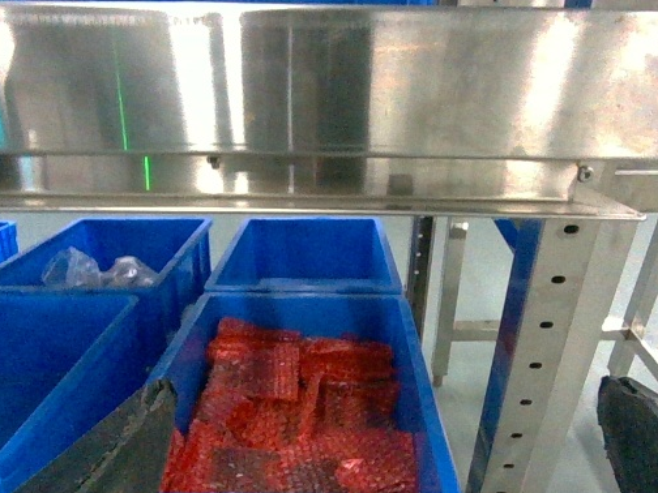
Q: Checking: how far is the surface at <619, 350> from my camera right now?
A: 1297mm
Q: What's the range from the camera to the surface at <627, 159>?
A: 265mm
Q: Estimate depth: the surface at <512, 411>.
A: 527mm
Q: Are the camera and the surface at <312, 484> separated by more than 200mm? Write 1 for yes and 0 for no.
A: 1
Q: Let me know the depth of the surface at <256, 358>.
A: 805mm
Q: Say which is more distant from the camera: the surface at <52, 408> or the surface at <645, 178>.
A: The surface at <52, 408>
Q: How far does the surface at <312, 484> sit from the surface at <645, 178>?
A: 444mm
